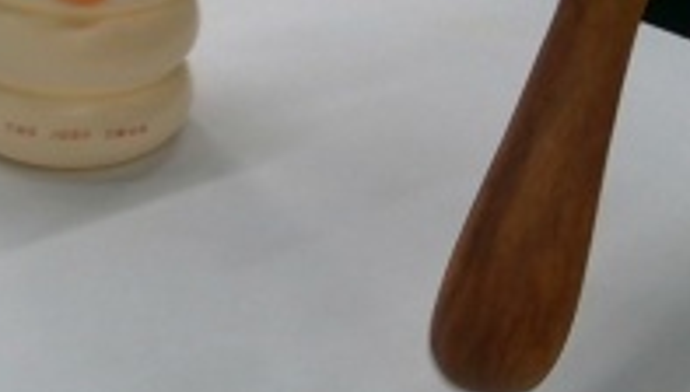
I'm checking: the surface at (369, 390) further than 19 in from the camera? Nope.
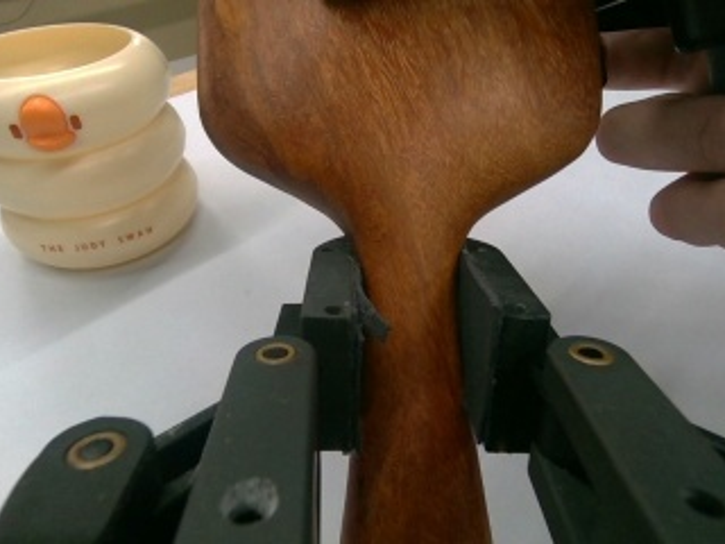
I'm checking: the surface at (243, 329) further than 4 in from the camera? Yep.
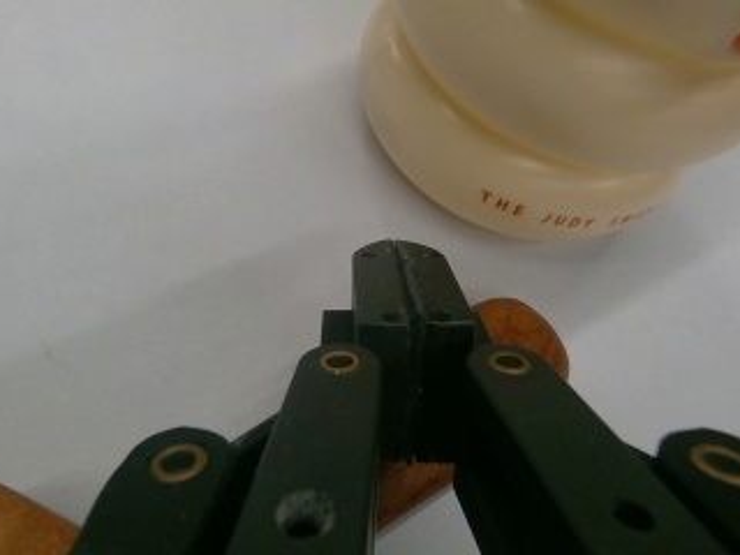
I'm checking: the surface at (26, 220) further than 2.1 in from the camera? Yep.
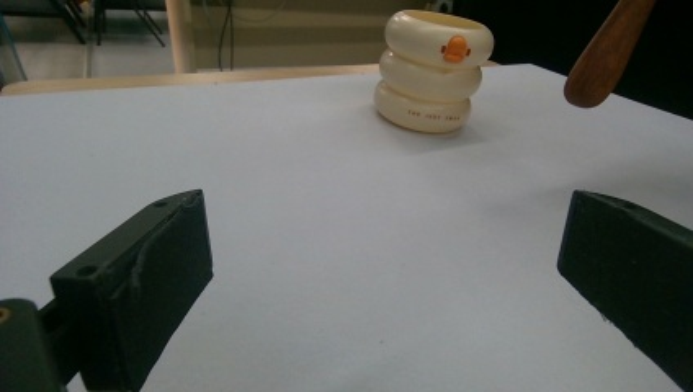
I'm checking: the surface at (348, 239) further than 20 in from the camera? Nope.
